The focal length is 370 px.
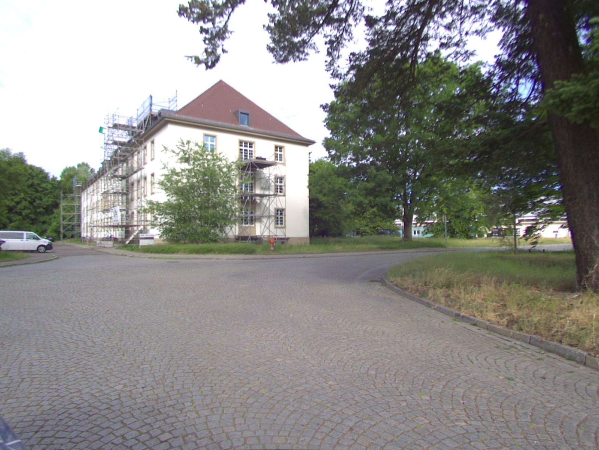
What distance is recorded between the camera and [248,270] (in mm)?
14991

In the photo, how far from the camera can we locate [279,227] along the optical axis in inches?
1640

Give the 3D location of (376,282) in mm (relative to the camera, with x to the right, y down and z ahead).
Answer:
(2537, 1832, 12550)

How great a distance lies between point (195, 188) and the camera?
1160 inches

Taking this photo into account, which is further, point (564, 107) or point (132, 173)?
point (132, 173)

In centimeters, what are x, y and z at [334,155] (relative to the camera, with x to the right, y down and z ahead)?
(325, -629, 3477)

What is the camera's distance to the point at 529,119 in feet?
23.6

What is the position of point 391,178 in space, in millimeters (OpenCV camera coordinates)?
(7676, -3773, 31743)

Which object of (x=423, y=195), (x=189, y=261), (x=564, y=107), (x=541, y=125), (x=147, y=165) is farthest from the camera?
(x=147, y=165)

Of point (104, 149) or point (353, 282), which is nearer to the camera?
point (353, 282)

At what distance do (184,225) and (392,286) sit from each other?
21.3 metres

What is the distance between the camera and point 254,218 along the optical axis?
3979 centimetres

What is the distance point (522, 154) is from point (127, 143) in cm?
4575

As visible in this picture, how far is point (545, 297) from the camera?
6368 millimetres

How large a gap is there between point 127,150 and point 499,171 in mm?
46471

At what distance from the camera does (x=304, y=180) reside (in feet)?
144

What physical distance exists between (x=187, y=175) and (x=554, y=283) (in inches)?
1072

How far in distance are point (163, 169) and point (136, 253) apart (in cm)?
731

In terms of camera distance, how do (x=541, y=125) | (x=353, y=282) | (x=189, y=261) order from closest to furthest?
(x=541, y=125), (x=353, y=282), (x=189, y=261)

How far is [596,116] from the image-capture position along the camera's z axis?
5325 mm

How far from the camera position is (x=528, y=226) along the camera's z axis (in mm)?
23536

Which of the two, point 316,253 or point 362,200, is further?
point 362,200

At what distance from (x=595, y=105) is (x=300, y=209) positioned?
38.4 m
